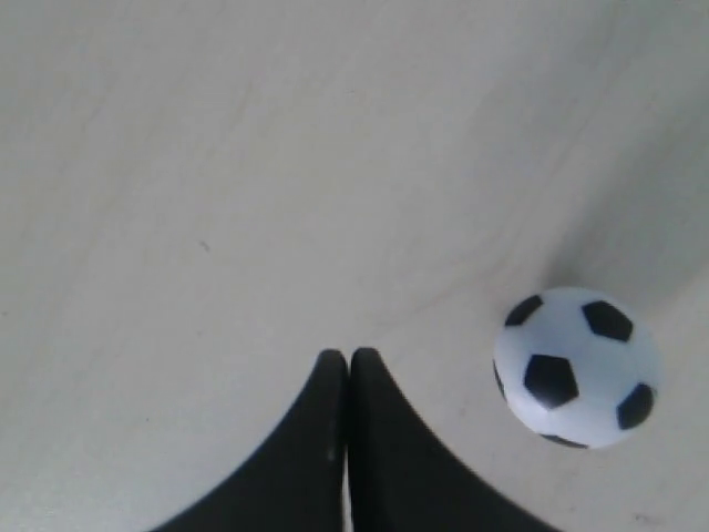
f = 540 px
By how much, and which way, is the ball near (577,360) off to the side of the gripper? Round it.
5 centimeters right
